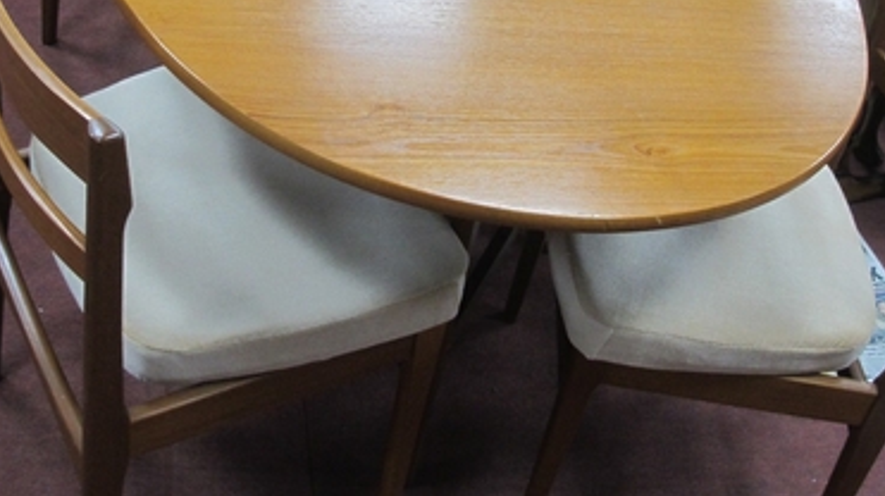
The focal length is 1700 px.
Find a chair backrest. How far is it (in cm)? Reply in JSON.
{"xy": [17, 187], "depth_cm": 163.3}
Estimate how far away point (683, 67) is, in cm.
170.6
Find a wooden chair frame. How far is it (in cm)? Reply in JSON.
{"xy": [101, 273], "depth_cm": 154.6}
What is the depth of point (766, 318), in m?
1.83
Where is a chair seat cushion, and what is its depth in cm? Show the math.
Location: (251, 246)
Edges: (32, 151), (447, 318)
Apparent span = sqrt((447 - 32)^2 + (318 - 151)^2) = 447 px
Actual span: about 46.0 cm
Depth = focal length * actual span / apparent span = 1700 * 46.0 / 447 = 174.9 cm
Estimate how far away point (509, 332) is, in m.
2.37
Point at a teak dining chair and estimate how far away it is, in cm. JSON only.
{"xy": [180, 265], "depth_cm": 170.9}
